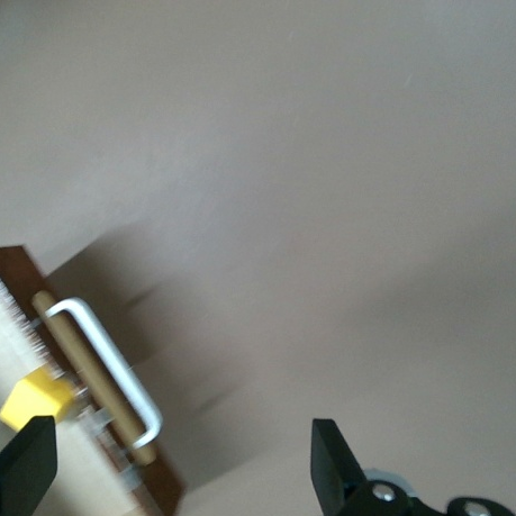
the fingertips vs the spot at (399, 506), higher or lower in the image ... Higher
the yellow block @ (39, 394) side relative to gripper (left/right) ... Left
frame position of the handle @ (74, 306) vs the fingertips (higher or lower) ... Higher
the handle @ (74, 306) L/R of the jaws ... Left
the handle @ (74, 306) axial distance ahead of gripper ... 0.271m
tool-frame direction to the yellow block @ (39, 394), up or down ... Down
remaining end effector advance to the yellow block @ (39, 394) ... 0.259m
